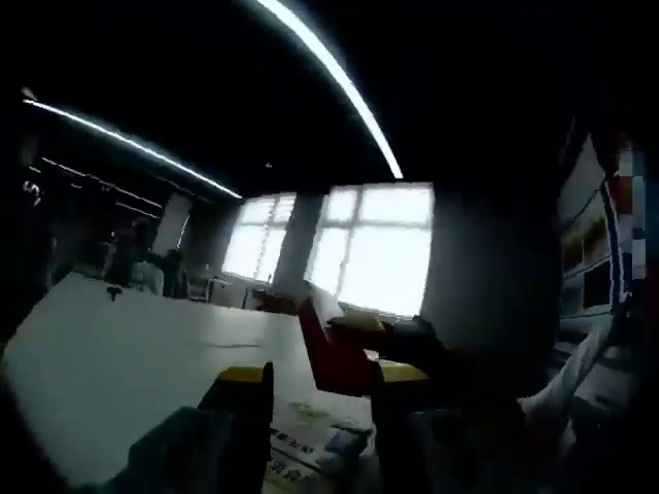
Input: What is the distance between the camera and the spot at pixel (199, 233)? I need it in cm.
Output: 523.1 cm or so.
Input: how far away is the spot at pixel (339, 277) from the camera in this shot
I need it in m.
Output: It's roughly 2.992 m from the lens.
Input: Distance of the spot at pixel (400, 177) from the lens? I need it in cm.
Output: It's 250.3 cm away.
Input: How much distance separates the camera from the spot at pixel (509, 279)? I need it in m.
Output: Its depth is about 1.706 m.
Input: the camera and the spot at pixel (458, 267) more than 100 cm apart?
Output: Yes.
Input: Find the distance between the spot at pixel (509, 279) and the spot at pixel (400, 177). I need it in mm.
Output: About 1796 mm.
